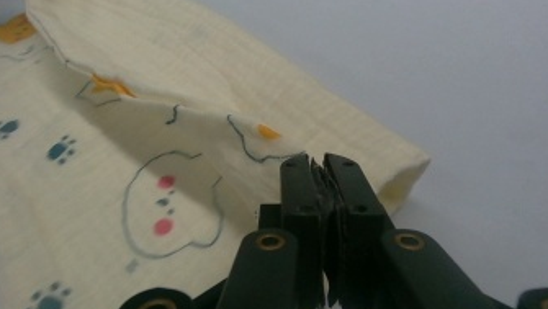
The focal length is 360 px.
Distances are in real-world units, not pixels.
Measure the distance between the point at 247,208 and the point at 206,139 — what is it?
1.50 inches

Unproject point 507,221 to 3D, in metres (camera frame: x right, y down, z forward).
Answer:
(0.100, 0.029, 0.147)

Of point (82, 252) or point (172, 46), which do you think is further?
point (172, 46)

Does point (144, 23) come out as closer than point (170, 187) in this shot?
No

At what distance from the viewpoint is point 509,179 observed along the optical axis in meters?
0.16

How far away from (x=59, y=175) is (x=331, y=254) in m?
0.16

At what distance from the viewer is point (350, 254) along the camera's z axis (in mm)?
76

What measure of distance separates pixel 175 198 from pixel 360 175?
0.10 m

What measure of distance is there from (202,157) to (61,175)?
2.85 inches

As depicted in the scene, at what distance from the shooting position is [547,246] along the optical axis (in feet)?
0.46

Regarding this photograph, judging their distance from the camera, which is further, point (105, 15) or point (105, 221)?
point (105, 15)

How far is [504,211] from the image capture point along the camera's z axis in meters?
0.15

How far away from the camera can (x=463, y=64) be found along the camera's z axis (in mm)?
206

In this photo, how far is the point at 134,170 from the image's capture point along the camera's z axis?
179mm

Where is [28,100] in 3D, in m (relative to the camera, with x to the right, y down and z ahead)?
(-0.147, -0.032, 0.218)

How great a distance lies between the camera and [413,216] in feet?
0.50

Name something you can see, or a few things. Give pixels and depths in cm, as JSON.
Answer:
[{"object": "cloth", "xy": [144, 131], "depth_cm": 19.1}]

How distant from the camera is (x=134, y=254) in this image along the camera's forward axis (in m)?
0.15
